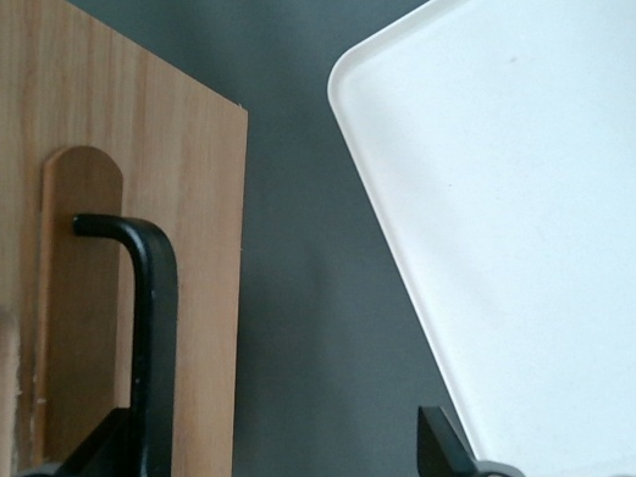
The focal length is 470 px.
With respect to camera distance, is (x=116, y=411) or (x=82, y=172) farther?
(x=82, y=172)

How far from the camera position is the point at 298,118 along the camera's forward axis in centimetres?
42.0

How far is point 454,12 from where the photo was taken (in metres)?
0.37

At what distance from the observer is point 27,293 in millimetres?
135

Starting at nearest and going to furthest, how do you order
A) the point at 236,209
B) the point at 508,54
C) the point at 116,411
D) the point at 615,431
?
the point at 116,411 → the point at 236,209 → the point at 615,431 → the point at 508,54

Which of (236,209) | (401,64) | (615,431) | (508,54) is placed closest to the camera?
(236,209)

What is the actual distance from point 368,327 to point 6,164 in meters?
0.31

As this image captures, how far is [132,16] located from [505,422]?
521mm

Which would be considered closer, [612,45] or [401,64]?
[612,45]

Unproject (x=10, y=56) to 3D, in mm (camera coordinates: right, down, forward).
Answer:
(-91, -54, 137)

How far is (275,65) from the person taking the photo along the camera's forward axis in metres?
0.43

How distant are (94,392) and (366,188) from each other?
28.2 centimetres

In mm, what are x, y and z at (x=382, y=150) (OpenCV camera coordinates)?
(53, -72, 389)

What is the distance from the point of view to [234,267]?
0.25 m

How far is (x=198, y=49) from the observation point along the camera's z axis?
0.46 m

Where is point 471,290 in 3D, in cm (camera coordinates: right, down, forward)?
(11.7, 4.0, 36.1)

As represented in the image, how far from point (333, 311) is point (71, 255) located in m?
0.28

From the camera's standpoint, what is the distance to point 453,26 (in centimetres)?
37.2

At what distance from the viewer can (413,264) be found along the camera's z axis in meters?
0.38

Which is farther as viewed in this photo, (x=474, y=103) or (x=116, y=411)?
(x=474, y=103)

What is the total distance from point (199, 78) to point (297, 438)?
0.35 meters

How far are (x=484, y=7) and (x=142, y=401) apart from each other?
1.205 feet

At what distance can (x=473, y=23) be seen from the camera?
14.42 inches
